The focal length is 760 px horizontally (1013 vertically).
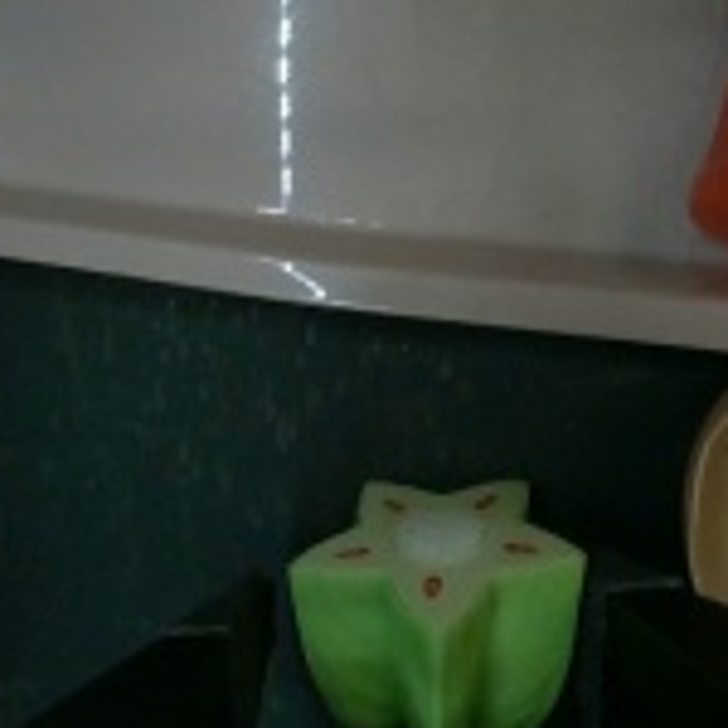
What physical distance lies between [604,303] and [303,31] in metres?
0.071

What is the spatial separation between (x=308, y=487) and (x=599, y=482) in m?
0.059

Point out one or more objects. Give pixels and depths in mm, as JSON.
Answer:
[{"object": "black worktop", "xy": [65, 478], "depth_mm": 171}, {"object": "pale plastic tray", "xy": [264, 138], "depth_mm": 159}]

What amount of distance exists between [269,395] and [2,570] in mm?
72

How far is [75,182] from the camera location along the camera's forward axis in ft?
0.551

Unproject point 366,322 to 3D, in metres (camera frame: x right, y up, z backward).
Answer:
(0.001, 0.006, -0.155)

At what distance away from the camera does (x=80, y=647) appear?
0.562ft

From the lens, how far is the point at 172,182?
0.536 feet

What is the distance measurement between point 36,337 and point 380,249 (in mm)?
79

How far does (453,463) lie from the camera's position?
0.497 feet

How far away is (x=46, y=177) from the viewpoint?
0.556 ft

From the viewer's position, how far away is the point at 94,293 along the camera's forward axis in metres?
0.168

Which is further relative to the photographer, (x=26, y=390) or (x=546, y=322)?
(x=26, y=390)

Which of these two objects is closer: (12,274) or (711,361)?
(711,361)

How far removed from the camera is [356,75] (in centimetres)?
15.4

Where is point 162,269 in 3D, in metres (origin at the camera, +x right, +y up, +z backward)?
(-0.040, 0.014, -0.157)

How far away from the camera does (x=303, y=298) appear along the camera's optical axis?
5.96 inches
